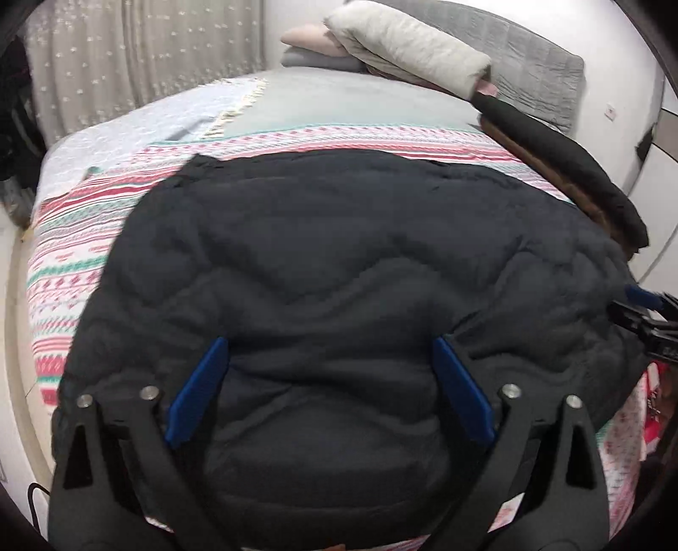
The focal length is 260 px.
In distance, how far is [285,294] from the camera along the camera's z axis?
11.5cm

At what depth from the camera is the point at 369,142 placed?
399 mm

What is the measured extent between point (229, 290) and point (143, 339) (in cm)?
5.3

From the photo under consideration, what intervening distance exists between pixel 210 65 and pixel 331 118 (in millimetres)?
1788

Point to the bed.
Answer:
(106, 237)

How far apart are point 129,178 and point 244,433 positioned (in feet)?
1.28

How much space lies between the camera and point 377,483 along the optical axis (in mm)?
71

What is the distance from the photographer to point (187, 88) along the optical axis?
1336 mm

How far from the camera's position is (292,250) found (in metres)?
0.12

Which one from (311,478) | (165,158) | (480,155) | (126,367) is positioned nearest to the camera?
(311,478)

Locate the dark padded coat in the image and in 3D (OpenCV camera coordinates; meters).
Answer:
[339,263], at (0.004, -0.004, 0.121)

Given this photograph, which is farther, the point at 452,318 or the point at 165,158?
the point at 165,158

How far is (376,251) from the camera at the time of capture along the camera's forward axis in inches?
4.95

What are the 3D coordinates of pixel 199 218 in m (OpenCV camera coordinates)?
(-0.076, -0.031, 0.136)

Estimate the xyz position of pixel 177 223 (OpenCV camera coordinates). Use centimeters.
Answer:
(-9.3, -2.9, 13.6)

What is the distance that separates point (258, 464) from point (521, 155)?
0.75 meters

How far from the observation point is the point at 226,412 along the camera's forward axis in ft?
0.28

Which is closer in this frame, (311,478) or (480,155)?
(311,478)

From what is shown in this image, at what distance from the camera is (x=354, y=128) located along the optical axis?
44.7 centimetres
